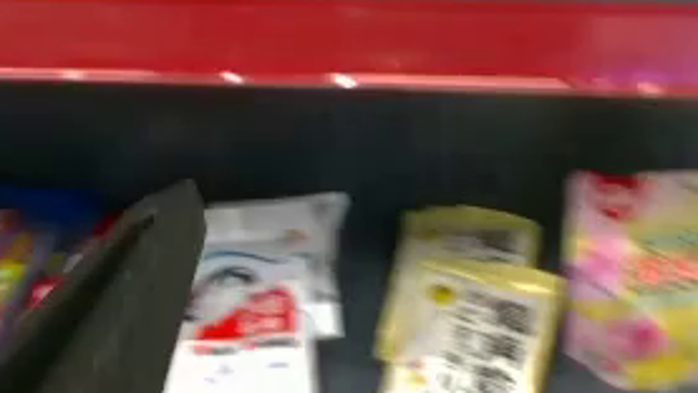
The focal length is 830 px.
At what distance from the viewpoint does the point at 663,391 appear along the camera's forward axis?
2.248 ft

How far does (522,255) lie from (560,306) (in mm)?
64

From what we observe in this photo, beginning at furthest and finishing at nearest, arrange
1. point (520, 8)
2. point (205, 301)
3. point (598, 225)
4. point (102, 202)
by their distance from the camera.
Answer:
1. point (102, 202)
2. point (205, 301)
3. point (598, 225)
4. point (520, 8)

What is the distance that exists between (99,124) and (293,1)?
529 mm

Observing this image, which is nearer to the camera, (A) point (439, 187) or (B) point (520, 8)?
(B) point (520, 8)

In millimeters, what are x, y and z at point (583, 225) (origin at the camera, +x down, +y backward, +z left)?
(23, -611, -180)

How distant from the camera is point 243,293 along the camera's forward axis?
0.751 meters

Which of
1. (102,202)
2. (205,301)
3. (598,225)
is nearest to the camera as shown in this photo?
(598,225)

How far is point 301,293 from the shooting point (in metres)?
0.745

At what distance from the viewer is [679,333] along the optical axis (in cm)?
64.4

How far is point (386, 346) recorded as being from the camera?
73.3 centimetres

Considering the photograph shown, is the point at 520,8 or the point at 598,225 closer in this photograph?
the point at 520,8

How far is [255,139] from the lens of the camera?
2.773 ft

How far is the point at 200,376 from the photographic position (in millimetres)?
714

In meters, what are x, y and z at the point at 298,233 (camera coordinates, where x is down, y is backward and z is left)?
(0.036, -0.792, 0.043)

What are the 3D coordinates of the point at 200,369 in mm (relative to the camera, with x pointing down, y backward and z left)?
(148, -716, 122)

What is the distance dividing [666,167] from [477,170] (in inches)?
7.37

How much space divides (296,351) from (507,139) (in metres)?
0.287

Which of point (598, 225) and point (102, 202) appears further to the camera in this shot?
point (102, 202)

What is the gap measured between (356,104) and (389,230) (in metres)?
0.134

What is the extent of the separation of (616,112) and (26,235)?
589 mm

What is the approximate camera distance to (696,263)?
607mm

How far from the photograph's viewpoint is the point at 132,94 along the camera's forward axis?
833 mm
